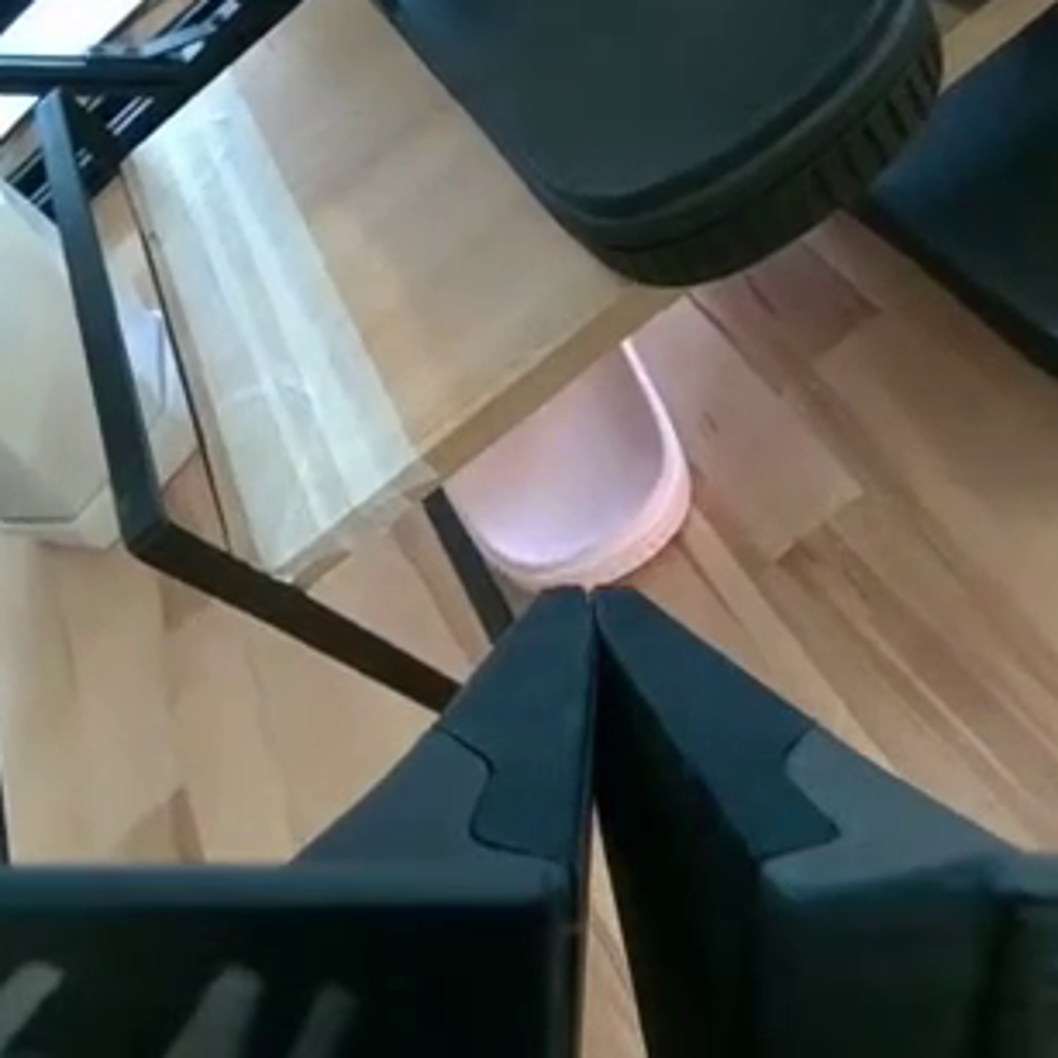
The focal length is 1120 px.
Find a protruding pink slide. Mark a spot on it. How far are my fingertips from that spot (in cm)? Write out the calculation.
Where the fingertips would meet: at (600, 632), depth ≈ 10.9 cm
Protruding pink slide: at (577, 494), depth ≈ 38.5 cm
Forward = object depth - fingertip depth = 38.5 - 10.9 = 27.6 cm
Right of the fingertips ≈ 1.9 cm
Down from the fingertips ≈ 0.0 cm
Straight-line distance = sqrt(forward^2 + right^2 + down^2) = sqrt(27.6^2 + 1.9^2 + 0.0^2) = 27.7 cm
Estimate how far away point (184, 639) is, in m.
0.47
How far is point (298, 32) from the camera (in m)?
0.35
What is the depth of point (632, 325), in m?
0.23
